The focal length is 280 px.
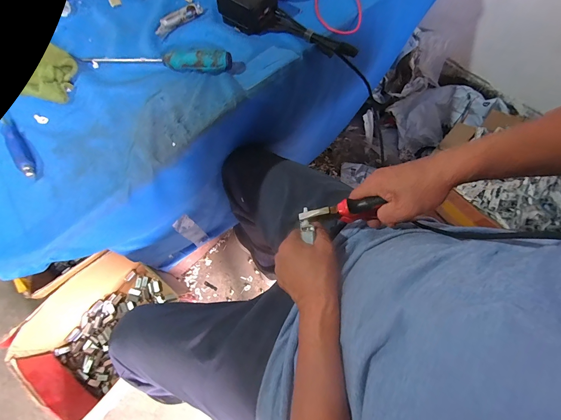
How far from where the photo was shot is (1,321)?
0.908 m

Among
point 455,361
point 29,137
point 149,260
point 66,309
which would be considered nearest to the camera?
point 455,361

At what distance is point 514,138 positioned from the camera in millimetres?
281

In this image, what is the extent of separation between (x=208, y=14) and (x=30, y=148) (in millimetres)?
361

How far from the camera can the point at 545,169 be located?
0.298 m

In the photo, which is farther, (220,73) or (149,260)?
(149,260)

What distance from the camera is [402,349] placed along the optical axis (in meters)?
0.243

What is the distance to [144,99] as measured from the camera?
0.422 meters

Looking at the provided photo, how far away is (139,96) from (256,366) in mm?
425

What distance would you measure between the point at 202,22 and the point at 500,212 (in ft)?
2.846

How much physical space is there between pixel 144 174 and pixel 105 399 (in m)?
0.742

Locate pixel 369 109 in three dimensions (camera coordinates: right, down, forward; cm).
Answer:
(32.4, -36.7, 101.6)

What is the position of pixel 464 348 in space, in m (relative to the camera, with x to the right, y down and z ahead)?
(0.136, 0.102, 0.206)

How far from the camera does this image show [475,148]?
0.292 meters

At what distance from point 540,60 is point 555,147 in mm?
730

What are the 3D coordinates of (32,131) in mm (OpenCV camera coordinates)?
(-359, -114, 404)

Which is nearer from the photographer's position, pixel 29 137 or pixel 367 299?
pixel 367 299

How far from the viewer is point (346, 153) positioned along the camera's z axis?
1103mm

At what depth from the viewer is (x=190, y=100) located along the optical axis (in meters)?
0.426

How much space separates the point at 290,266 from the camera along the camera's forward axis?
0.353 meters

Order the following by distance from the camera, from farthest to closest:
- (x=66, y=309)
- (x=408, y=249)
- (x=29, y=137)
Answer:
(x=66, y=309)
(x=29, y=137)
(x=408, y=249)

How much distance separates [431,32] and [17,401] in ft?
5.543
